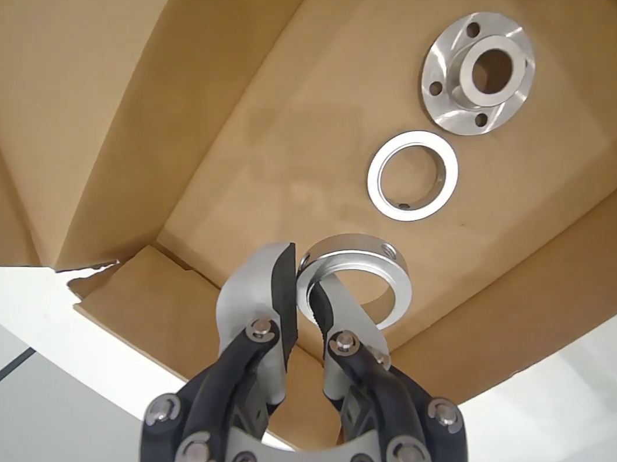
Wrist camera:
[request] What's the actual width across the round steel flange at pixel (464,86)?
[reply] Approximately 5.7 centimeters
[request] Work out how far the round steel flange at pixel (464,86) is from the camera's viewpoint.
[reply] Approximately 12.4 centimeters
